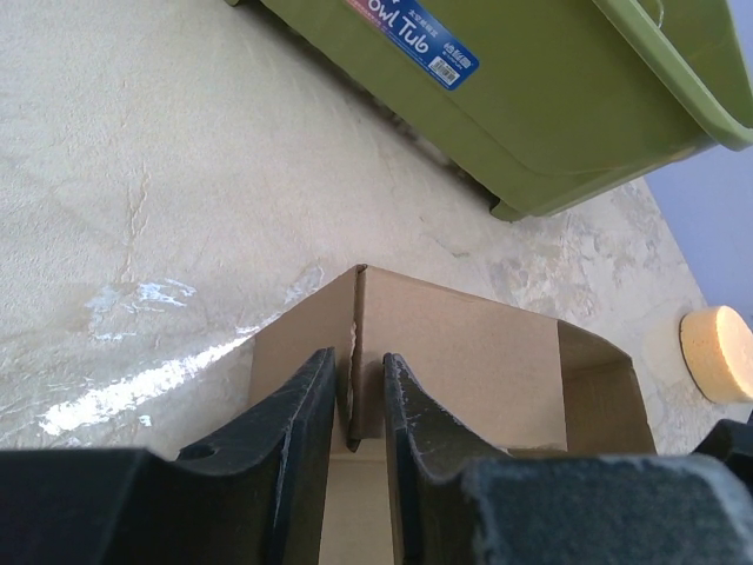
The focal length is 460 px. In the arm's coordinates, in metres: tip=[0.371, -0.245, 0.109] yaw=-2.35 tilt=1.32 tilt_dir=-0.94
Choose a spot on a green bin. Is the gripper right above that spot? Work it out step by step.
Green bin: at (586, 94)
Where the gripper would land: (358, 362)
Gap right in the picture ≈ 0.128 m
Gap up in the picture ≈ 0.167 m
Picture right, in the arm's axes = (cos(yaw), sin(yaw)) = (cos(-2.35), sin(-2.35)) = (-0.703, -0.711)
Picture up, in the arm's axes = (-sin(yaw), cos(yaw)) = (0.711, -0.703)
Move = gap right × picture right + gap up × picture up = 0.128 × (-0.703, -0.711) + 0.167 × (0.711, -0.703) = (0.029, -0.208) m
Target = tip + move = (0.371, -0.245) + (0.029, -0.208) = (0.400, -0.453) m
Distance to move = √(0.029² + (-0.208)²) = 0.210 m
Lined up (within 0.02 m)? 0.210 ≥ 0.02, so no
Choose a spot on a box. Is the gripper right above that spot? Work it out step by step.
Box: at (545, 389)
Where the gripper would land: (358, 362)
Gap right in the picture ≈ 0.091 m
Gap up in the picture ≈ 0.002 m
Picture right, in the arm's axes = (cos(yaw), sin(yaw)) = (cos(-2.35), sin(-2.35)) = (-0.703, -0.711)
Picture up, in the arm's axes = (-sin(yaw), cos(yaw)) = (0.711, -0.703)
Move = gap right × picture right + gap up × picture up = 0.091 × (-0.703, -0.711) + 0.002 × (0.711, -0.703) = (-0.063, -0.066) m
Target = tip + move = (0.371, -0.245) + (-0.063, -0.066) = (0.308, -0.311) m
Distance to move = √((-0.063)² + (-0.066)²) = 0.091 m
Lined up (within 0.02 m)? 0.091 ≥ 0.02, so no
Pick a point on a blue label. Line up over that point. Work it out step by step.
Blue label: at (414, 30)
Where the gripper would land: (358, 362)
Gap right in the picture ≈ 0.039 m
Gap up in the picture ≈ 0.201 m
Picture right, in the arm's axes = (cos(yaw), sin(yaw)) = (cos(-2.35), sin(-2.35)) = (-0.703, -0.711)
Picture up, in the arm's axes = (-sin(yaw), cos(yaw)) = (0.711, -0.703)
Move = gap right × picture right + gap up × picture up = 0.039 × (-0.703, -0.711) + 0.201 × (0.711, -0.703) = (0.115, -0.169) m
Target = tip + move = (0.371, -0.245) + (0.115, -0.169) = (0.486, -0.414) m
Distance to move = √(0.115² + (-0.169)²) = 0.204 m
Lined up already (within 0.02 m)? 0.204 ≥ 0.02, so no
